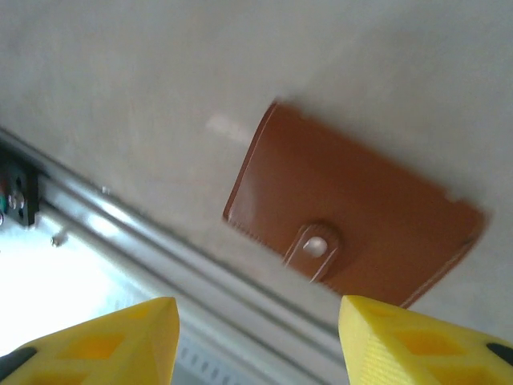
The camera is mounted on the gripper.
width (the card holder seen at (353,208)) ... 2.9 inches
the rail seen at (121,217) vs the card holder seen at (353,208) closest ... the card holder
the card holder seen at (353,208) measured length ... 4.3 inches
